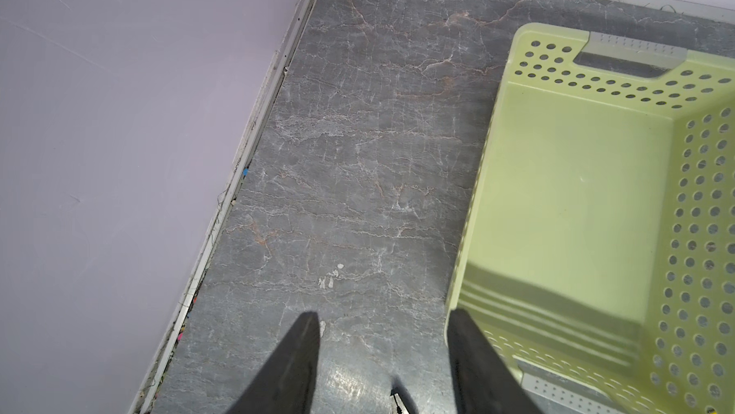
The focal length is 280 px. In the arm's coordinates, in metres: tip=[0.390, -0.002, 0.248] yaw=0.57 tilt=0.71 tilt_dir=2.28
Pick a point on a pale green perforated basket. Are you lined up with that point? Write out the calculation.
Pale green perforated basket: pixel (616, 74)
Where the gripper would land, going straight down: (398, 268)
Offset right in the picture ≈ 0.229 m
Offset up in the picture ≈ 0.183 m
Picture right, in the arm's axes = (cos(yaw), sin(yaw)) = (cos(0.57), sin(0.57)) = (0.842, 0.540)
Picture up, in the arm's axes = (-sin(yaw), cos(yaw)) = (-0.540, 0.842)
Move = offset right × picture right + offset up × picture up = 0.229 × (0.842, 0.540) + 0.183 × (-0.540, 0.842) = (0.094, 0.278) m
Target = tip + move = (0.390, -0.002) + (0.094, 0.278) = (0.484, 0.276) m
Distance to move = √(0.094² + 0.278²) = 0.293 m
Lined up (within 0.02 m)? 0.293 ≥ 0.02, so no
